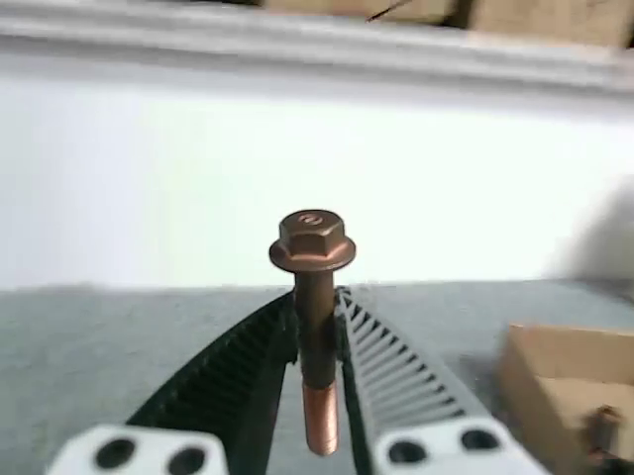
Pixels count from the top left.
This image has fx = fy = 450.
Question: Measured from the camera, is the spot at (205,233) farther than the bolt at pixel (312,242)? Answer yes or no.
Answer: Yes

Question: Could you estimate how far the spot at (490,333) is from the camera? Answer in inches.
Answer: It's about 18.5 in away.

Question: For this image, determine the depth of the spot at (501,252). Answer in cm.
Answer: I'd say 54.3 cm.

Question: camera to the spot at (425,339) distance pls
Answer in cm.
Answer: 44.5 cm.

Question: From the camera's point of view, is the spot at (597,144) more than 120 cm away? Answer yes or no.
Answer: No

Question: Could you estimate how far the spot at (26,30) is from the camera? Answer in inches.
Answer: The camera is 14.0 in from the spot at (26,30).

